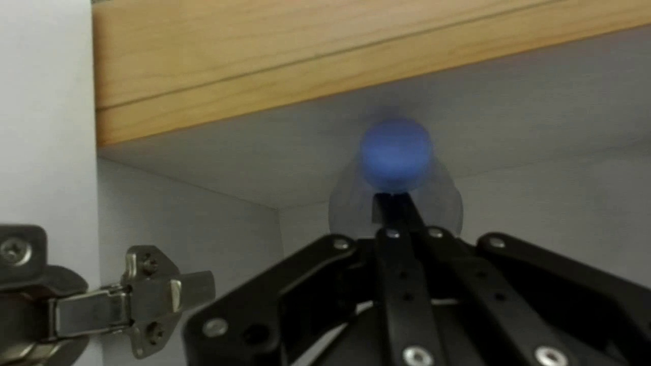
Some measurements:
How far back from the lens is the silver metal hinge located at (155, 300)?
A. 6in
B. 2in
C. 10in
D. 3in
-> A
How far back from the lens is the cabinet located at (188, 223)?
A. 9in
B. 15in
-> A
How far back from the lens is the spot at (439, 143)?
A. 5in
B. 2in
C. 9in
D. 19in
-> C
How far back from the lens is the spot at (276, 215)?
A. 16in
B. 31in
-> A
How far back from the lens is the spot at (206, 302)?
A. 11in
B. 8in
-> B
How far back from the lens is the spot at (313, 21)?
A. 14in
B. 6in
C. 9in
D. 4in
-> B
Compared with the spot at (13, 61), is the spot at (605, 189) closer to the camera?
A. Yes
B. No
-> B
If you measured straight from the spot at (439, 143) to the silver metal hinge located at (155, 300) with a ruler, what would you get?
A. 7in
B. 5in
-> A
